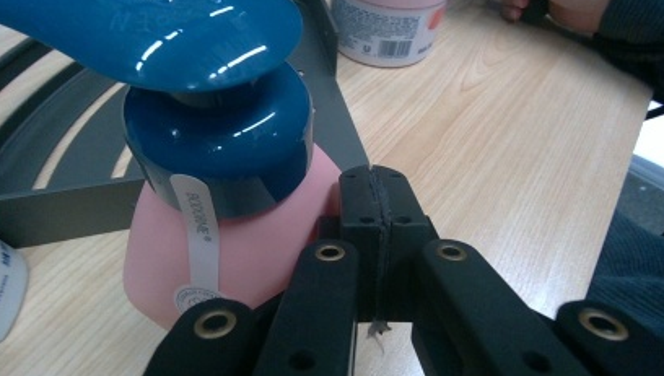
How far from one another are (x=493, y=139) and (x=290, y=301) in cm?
22.9

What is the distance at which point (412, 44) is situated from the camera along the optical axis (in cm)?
27.0

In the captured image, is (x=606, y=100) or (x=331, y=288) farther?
(x=606, y=100)

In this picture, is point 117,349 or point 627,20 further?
point 627,20

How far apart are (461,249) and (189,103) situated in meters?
0.063

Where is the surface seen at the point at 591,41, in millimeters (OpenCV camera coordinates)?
(247, -139, 329)

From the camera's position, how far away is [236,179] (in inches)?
2.78

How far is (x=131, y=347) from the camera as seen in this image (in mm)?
159

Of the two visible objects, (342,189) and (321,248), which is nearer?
(321,248)

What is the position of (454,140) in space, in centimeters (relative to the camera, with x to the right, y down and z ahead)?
(8.6, -3.3, 24.4)

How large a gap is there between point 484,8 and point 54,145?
0.383 m

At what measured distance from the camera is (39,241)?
0.597 feet

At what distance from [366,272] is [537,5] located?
13.85 inches

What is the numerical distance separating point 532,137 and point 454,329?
23.7cm

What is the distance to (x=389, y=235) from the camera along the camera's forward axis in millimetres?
83

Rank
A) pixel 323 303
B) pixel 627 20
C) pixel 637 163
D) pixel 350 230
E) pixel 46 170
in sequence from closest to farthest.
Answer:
pixel 323 303, pixel 350 230, pixel 46 170, pixel 627 20, pixel 637 163

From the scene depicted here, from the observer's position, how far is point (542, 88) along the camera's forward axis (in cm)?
28.4

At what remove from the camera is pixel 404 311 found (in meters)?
0.085

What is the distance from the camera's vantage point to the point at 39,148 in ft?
0.721

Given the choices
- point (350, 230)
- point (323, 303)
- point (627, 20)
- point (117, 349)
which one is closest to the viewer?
point (323, 303)

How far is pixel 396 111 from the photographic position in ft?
0.845

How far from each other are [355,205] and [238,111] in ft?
0.124

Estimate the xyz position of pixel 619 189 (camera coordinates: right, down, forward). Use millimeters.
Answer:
(191, 1, 230)
